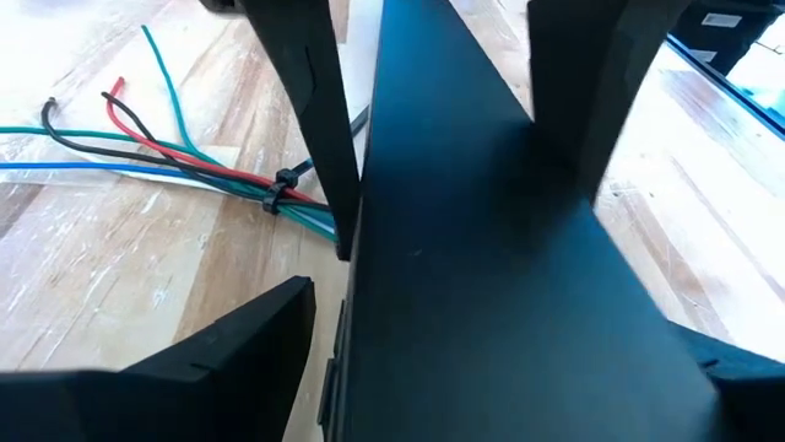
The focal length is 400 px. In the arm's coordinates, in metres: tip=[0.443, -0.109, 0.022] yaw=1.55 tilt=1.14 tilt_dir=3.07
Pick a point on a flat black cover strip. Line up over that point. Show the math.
Flat black cover strip: pixel (477, 246)
Going straight down, the gripper lands at: (432, 293)
Gap right in the image ≈ 0.000 m
Gap up in the image ≈ -0.018 m (measured parallel to the ground, though from here the point appears above the landing spot)
Image right, in the arm's axes = (cos(yaw), sin(yaw)) = (cos(1.55), sin(1.55)) = (0.021, 1.000)
Image up, in the arm's axes = (-sin(yaw), cos(yaw)) = (-1.000, 0.021)
Move = gap right × image right + gap up × image up = 0.000 × (0.021, 1.000) + (-0.018) × (-1.000, 0.021) = (0.018, 0.000) m
Target = tip + move = (0.443, -0.109) + (0.018, 0.000) = (0.461, -0.109) m
Distance to move = √(0.018² + 0.000²) = 0.018 m
Lined up before moving (within 0.02 m)? 0.018 < 0.02, so yes
